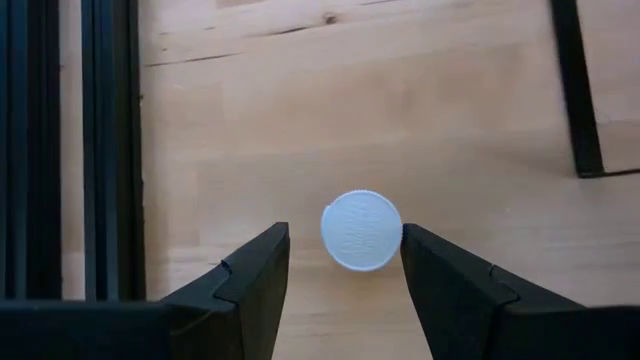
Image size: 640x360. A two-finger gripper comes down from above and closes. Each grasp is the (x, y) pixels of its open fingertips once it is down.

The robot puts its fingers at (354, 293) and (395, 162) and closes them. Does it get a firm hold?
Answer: Yes

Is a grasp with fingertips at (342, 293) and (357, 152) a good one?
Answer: Yes

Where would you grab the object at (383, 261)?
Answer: [[307, 201], [418, 247]]

